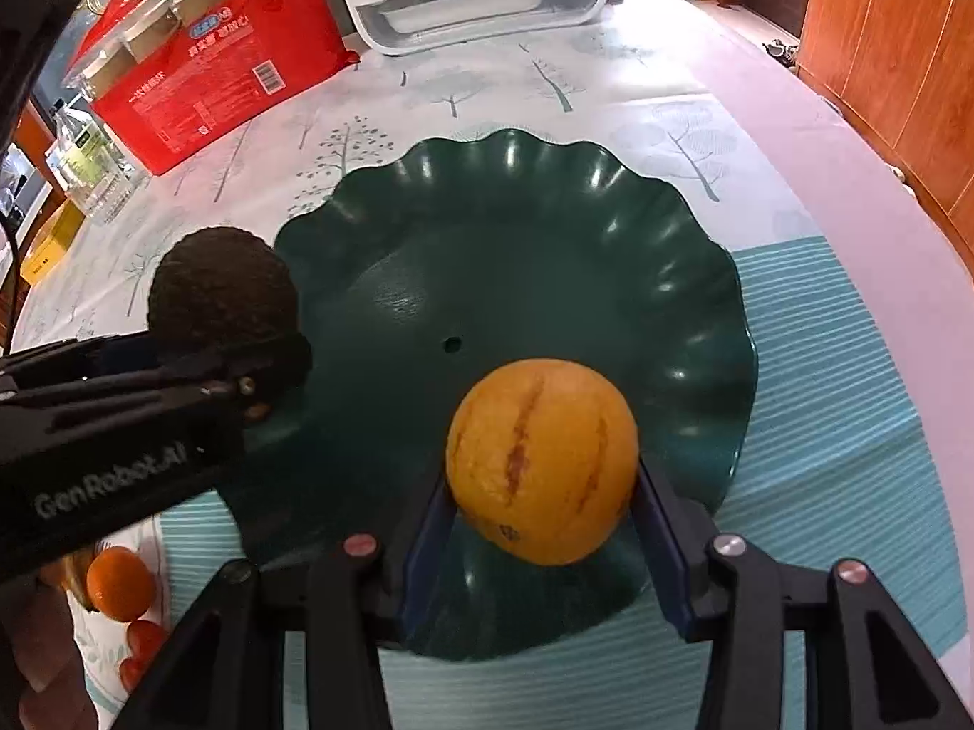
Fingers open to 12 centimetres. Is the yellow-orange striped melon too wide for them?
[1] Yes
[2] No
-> 2
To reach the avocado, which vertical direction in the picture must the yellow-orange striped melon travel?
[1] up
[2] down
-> 1
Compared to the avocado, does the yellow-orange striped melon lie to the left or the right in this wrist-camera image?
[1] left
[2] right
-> 2
